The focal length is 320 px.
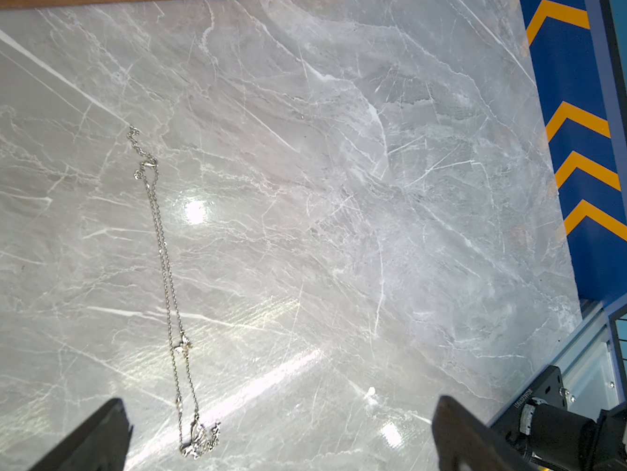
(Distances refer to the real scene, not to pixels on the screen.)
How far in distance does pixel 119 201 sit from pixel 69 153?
39 mm

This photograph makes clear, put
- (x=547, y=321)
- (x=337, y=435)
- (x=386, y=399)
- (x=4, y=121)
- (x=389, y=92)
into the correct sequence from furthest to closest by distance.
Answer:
(x=547, y=321) > (x=389, y=92) > (x=386, y=399) > (x=337, y=435) > (x=4, y=121)

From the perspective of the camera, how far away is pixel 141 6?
0.703 ft

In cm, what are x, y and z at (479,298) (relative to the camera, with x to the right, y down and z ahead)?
(20.4, 7.4, 41.6)

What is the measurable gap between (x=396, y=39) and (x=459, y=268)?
0.258 m

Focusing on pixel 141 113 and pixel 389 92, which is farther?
pixel 389 92

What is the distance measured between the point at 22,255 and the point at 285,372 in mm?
195

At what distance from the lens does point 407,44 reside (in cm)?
37.4

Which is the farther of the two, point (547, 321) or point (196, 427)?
point (547, 321)

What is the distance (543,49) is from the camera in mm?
595

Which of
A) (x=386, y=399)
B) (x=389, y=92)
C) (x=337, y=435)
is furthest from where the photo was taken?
(x=389, y=92)

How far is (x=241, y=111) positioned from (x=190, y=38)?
6.1 centimetres

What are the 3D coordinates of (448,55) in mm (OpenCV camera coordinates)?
(167, -212, 415)

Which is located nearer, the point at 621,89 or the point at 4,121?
the point at 4,121

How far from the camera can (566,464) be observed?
0.390 m

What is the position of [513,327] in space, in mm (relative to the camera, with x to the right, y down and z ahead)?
(268, 117, 456)

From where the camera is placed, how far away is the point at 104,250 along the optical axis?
191 millimetres

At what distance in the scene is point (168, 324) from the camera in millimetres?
210

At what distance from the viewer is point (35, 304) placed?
170 millimetres

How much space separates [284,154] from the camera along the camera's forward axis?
0.272 metres

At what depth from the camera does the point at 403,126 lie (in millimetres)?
360

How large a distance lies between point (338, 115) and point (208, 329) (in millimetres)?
217

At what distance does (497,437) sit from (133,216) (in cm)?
21.4
